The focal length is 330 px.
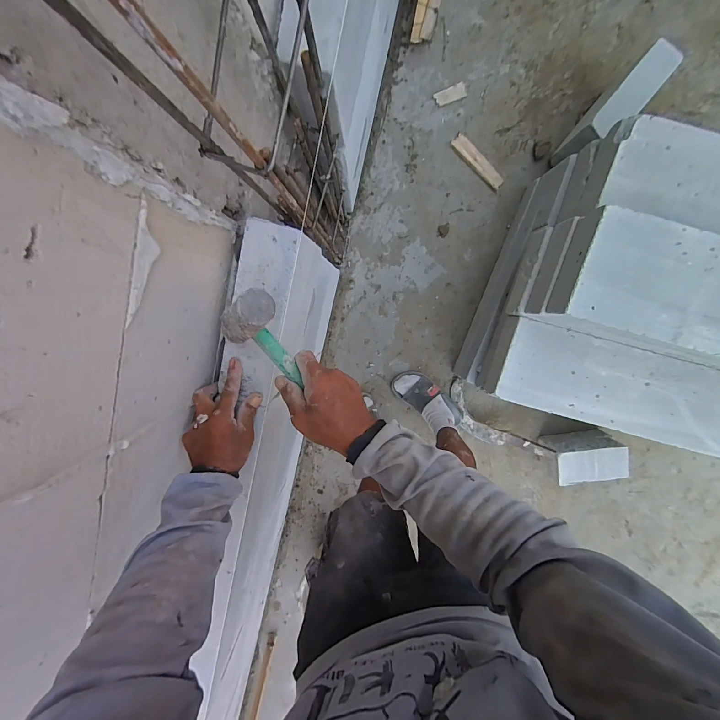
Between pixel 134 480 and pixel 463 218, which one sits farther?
pixel 463 218

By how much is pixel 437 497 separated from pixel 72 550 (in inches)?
13.10

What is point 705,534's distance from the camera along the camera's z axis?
1.15m

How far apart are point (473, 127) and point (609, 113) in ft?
1.11

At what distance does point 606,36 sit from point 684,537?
1624 millimetres

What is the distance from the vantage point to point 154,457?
15.49 inches

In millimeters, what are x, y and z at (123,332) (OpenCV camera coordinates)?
(-205, -24, 287)

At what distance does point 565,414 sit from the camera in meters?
0.81

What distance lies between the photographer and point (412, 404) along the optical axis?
3.524 ft

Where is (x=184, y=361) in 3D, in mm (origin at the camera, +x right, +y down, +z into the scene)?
(-217, 1, 409)

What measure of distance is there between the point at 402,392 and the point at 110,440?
2.810ft

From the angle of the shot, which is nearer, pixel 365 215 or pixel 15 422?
pixel 15 422

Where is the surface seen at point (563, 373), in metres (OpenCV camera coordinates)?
(0.487, 0.033, 0.789)

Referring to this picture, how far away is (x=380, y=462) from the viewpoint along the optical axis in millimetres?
327

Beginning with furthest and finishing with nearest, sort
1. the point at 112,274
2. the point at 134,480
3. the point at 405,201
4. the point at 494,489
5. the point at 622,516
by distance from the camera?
the point at 622,516, the point at 405,201, the point at 134,480, the point at 494,489, the point at 112,274

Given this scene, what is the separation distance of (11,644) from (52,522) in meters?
0.10

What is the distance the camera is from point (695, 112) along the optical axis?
0.98 metres

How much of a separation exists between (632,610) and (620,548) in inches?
51.42

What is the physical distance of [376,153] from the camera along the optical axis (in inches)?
39.40

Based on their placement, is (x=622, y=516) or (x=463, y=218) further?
(x=622, y=516)

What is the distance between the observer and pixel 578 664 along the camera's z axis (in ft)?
0.65

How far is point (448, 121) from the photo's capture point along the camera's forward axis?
979 mm

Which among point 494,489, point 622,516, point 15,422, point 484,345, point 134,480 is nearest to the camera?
point 15,422
